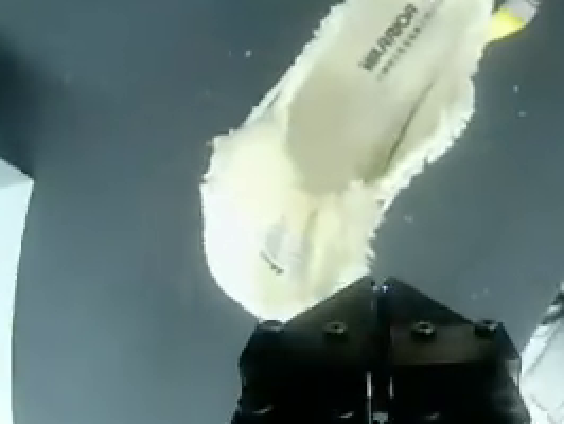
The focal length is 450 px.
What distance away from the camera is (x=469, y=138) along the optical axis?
0.29 m

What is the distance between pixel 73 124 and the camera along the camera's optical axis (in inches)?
11.98

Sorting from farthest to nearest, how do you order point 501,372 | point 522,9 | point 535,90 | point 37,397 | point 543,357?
point 543,357, point 37,397, point 535,90, point 522,9, point 501,372

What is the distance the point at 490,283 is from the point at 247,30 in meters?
0.25

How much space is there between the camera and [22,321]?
335mm

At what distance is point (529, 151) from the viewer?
0.28 meters

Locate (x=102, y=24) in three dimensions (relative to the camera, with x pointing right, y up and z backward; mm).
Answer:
(-138, 128, -291)

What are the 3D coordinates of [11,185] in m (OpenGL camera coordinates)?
(-0.208, 0.008, -0.297)

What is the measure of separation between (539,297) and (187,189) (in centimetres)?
27.3

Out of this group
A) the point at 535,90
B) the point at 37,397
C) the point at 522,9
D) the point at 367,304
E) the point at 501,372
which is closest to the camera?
the point at 501,372

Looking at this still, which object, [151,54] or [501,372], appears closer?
[501,372]

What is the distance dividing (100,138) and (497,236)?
0.29 m

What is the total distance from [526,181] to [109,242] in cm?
30.8

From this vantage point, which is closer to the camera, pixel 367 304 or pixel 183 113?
pixel 367 304

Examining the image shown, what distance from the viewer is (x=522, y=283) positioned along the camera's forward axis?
0.992ft

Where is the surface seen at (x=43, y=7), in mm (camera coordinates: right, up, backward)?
(-197, 145, -292)

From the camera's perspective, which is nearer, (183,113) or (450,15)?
(450,15)

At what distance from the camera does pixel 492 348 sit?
77 mm

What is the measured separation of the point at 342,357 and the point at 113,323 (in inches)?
11.41

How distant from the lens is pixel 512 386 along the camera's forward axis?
0.224ft

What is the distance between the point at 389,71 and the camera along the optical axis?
0.842 feet

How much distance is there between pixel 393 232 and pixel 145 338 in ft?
0.67

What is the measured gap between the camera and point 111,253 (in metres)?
0.32
